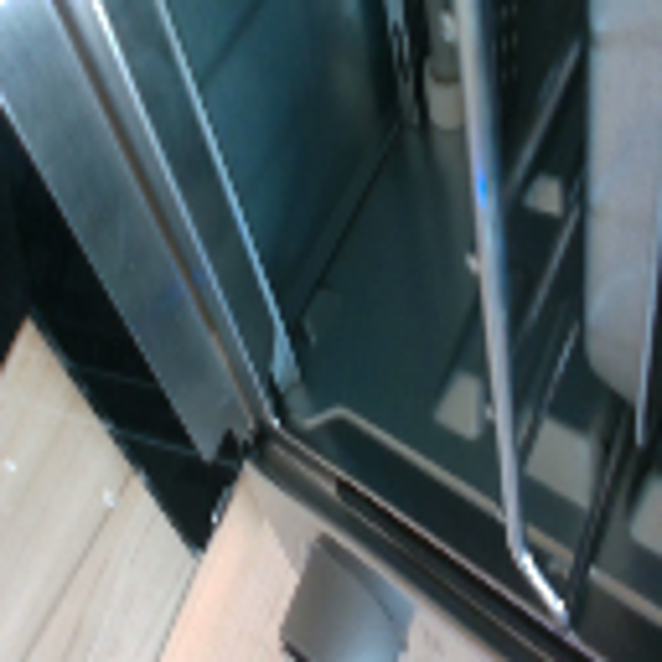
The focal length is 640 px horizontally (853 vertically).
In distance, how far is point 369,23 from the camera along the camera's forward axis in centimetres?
18.4

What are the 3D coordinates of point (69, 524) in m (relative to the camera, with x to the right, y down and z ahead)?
(-0.066, 0.037, 0.162)

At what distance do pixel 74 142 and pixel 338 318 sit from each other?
8.3cm

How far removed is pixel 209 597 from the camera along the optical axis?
8.75 inches

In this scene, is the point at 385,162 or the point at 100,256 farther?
the point at 385,162

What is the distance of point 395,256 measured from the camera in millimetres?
182

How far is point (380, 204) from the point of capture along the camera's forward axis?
0.192 metres

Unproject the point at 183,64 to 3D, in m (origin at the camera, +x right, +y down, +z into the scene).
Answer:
(-0.028, -0.038, 0.122)

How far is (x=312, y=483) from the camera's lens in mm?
170

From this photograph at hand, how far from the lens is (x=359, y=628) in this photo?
0.556 feet

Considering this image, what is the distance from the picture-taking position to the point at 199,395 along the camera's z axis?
0.153m

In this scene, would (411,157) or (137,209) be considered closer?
(137,209)

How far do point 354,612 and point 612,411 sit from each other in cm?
7.6

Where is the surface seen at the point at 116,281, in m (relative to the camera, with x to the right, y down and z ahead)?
(-0.043, -0.007, 0.127)

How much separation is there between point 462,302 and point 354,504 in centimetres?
4.9

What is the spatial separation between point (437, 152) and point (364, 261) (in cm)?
3.6

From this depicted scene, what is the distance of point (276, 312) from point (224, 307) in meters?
0.018

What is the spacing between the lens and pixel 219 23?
13.9cm

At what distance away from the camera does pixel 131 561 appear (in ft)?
0.591
